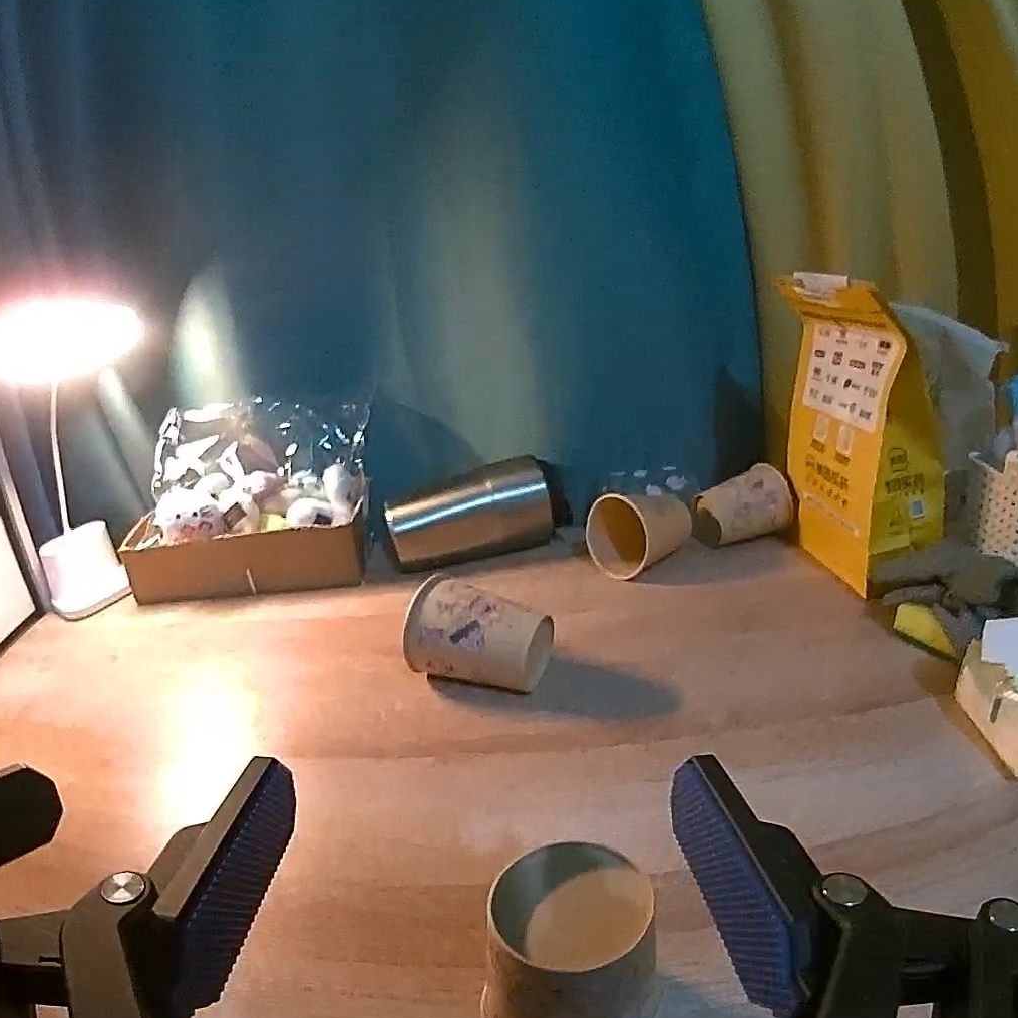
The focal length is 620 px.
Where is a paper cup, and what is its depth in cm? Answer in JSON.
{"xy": [460, 631], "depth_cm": 39.5}
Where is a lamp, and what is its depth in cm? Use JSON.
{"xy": [42, 341], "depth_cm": 46.6}
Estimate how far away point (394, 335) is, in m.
0.59
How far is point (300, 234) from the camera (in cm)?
51.6
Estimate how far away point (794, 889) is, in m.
0.07
